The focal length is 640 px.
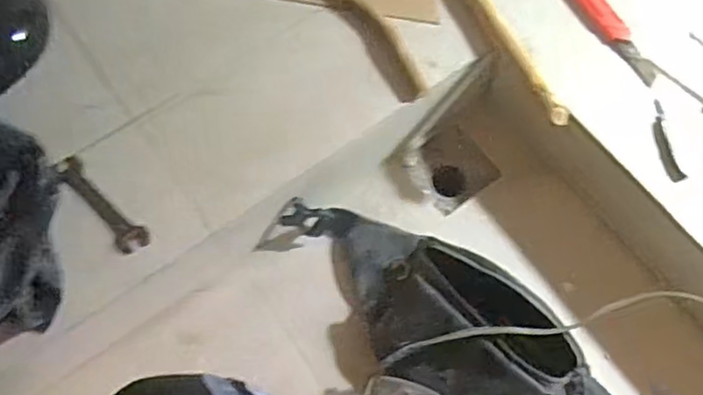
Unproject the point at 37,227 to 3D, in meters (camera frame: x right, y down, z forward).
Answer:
(-0.300, 0.029, 0.643)

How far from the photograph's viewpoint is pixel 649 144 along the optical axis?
2.294 ft

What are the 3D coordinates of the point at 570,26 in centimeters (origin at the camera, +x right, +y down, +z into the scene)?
(26.3, -20.6, 75.8)

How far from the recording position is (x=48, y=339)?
0.75 m

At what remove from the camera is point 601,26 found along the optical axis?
2.477 ft

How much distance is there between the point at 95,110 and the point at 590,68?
566 millimetres

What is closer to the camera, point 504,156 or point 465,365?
point 465,365

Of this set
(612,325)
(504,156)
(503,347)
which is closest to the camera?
(503,347)

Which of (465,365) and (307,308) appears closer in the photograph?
(465,365)

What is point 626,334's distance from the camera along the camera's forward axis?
72.6 cm

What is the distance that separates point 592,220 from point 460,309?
21.2 centimetres

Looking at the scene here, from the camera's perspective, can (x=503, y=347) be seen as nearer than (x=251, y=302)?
Yes

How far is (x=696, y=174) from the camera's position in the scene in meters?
0.68

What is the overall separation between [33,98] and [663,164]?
2.304 ft

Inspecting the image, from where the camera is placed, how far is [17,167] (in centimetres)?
68.0

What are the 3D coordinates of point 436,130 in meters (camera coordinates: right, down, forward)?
(0.113, -0.088, 0.846)

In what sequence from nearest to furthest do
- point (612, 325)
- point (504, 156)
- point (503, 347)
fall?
point (503, 347)
point (612, 325)
point (504, 156)

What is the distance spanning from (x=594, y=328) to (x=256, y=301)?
40.7 centimetres

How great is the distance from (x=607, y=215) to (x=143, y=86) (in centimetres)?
56.0

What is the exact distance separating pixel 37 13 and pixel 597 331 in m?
0.76

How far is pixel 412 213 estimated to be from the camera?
2.597 feet

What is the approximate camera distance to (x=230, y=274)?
0.80 meters

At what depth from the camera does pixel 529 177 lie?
0.80 m
